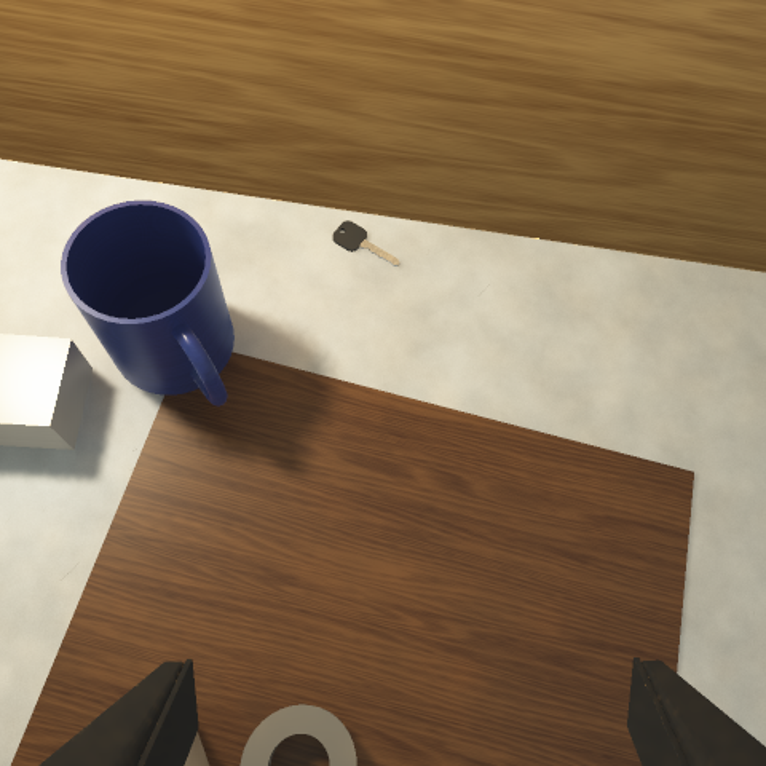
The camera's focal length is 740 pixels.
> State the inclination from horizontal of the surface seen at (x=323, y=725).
Around 0°
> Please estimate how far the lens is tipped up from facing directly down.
Around 23°
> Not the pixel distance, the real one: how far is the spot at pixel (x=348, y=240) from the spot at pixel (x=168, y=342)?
Around 0.171m
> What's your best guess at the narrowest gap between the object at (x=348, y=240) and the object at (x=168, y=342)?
Around 0.094m
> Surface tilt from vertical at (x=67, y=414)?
Around 0°
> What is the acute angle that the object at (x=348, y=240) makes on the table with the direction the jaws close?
Around 32°
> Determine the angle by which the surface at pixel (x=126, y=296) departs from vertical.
Around 0°
